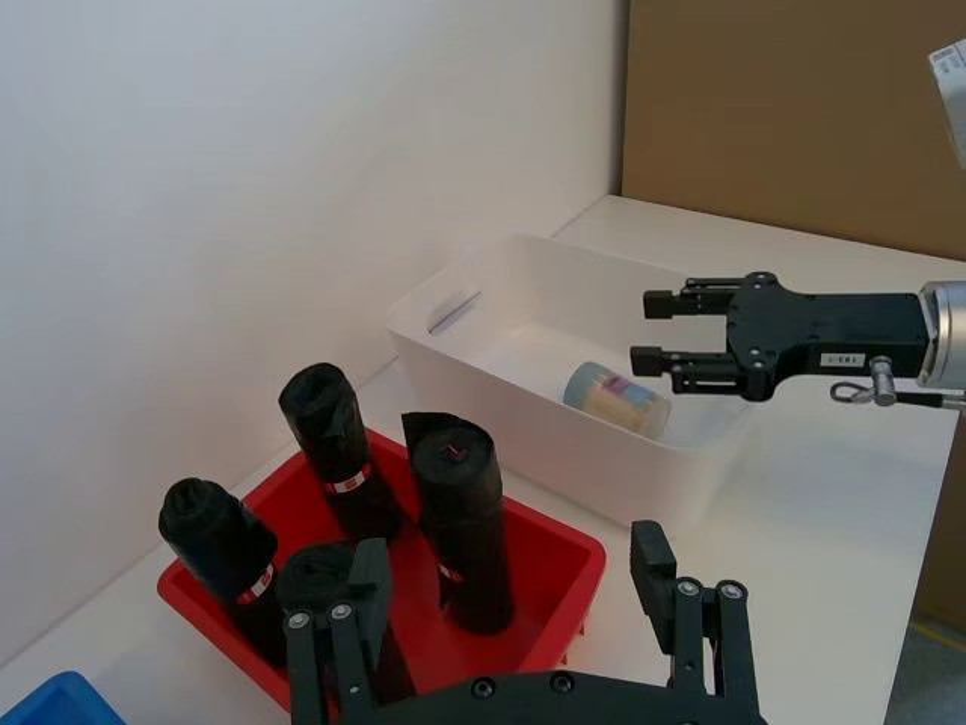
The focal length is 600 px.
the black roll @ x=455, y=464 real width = 1.8 in
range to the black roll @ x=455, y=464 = 12.3 in
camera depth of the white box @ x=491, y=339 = 25.4 in
